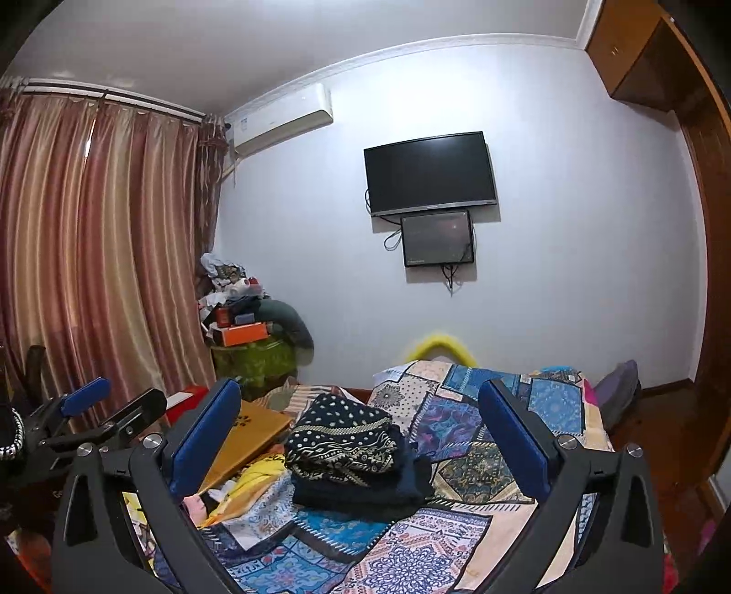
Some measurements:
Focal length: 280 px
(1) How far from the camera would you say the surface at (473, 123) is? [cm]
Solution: 133 centimetres.
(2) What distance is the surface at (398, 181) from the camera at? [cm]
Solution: 151 centimetres.
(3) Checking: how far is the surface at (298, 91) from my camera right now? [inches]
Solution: 64 inches.
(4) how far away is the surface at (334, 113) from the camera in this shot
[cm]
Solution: 164 centimetres.
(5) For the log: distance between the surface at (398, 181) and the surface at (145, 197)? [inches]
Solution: 65 inches.
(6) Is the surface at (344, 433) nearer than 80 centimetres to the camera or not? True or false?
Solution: True.
